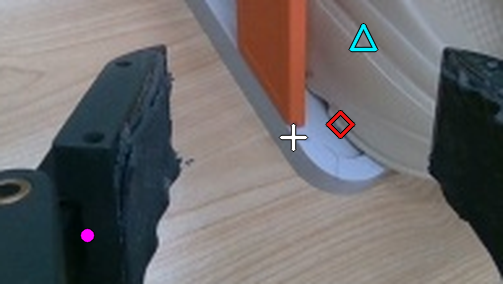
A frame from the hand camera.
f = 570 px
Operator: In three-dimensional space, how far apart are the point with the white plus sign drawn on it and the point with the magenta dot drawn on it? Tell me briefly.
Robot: Just about 0.137 m.
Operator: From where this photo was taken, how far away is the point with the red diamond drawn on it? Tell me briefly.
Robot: Roughly 0.212 m.
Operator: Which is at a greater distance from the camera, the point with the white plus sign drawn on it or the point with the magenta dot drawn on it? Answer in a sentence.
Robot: Probably the point with the white plus sign drawn on it.
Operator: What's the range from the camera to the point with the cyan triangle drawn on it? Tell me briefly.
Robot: Depth: 0.189 m.
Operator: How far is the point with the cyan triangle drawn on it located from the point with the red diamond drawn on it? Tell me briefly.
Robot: Around 0.037 m, point to point.
